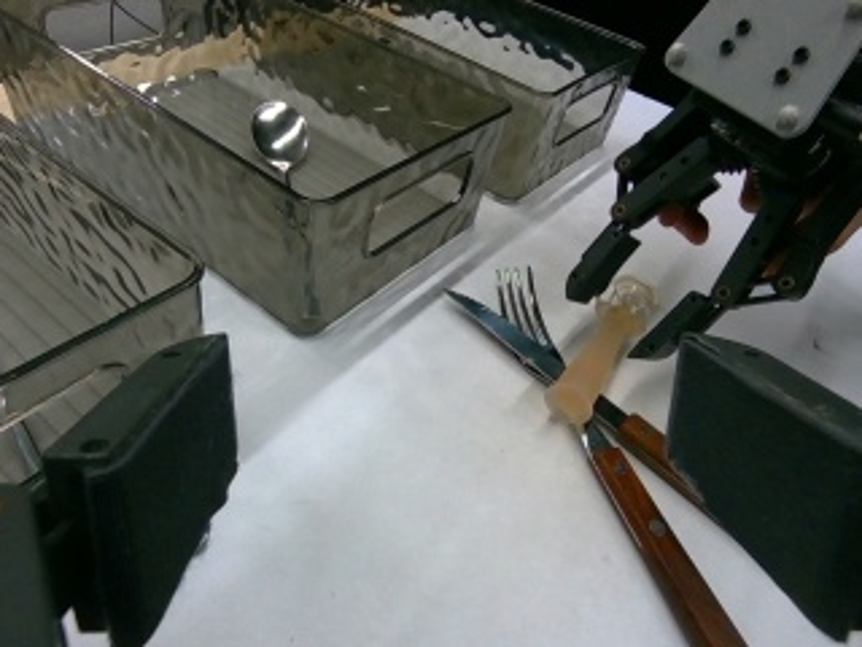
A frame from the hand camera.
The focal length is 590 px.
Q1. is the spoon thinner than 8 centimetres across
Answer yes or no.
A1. yes

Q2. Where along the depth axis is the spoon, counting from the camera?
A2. 36.0 centimetres

